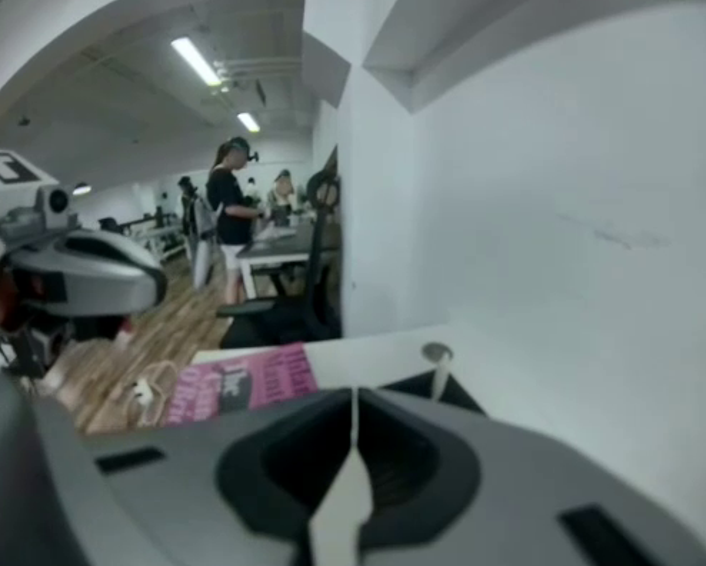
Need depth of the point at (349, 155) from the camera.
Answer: 63.9 centimeters
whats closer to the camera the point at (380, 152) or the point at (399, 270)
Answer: the point at (380, 152)
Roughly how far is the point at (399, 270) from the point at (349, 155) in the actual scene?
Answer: 43.2 centimeters
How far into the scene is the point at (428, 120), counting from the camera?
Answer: 50.2 centimeters
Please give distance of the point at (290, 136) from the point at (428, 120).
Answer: 606.1 centimeters
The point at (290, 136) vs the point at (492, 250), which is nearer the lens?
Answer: the point at (492, 250)
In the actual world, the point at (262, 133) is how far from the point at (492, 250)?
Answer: 657.4 centimeters
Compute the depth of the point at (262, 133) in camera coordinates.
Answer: 485.9 centimeters
